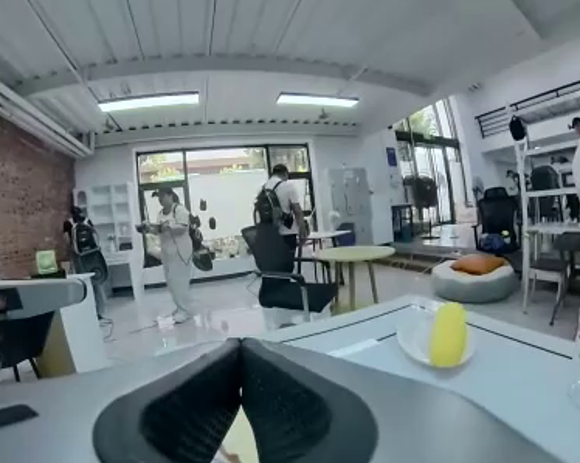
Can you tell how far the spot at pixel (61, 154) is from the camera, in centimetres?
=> About 256.3 cm.
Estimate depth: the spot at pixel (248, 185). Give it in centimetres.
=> About 456.6 cm.
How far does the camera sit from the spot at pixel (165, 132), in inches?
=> About 142.3 in.
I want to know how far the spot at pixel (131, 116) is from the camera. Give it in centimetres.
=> About 297.4 cm.
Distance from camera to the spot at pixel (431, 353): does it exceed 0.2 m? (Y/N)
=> Y.
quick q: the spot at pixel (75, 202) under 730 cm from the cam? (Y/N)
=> Y.
